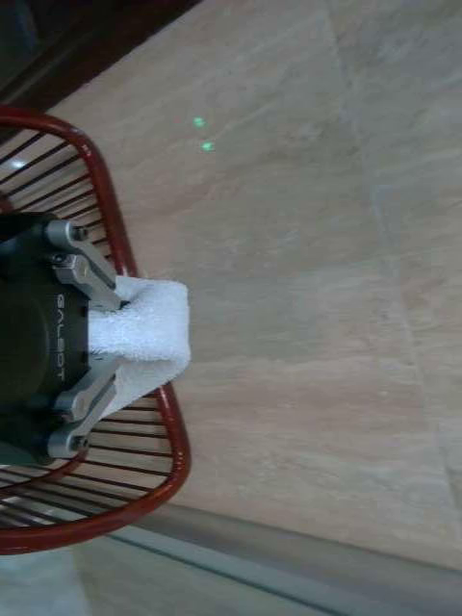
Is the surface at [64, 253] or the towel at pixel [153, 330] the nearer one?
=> the surface at [64, 253]
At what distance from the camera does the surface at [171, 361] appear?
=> around 0.220 m
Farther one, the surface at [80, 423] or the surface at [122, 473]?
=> the surface at [122, 473]
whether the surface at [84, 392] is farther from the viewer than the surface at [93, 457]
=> no
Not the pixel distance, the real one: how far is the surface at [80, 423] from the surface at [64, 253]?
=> around 0.079 m
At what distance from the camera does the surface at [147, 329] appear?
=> around 0.201 m
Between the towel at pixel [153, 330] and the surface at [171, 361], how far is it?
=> around 0.029 m
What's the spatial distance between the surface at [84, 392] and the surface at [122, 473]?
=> around 0.320 m
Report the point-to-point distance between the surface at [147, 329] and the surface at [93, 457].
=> around 0.322 m
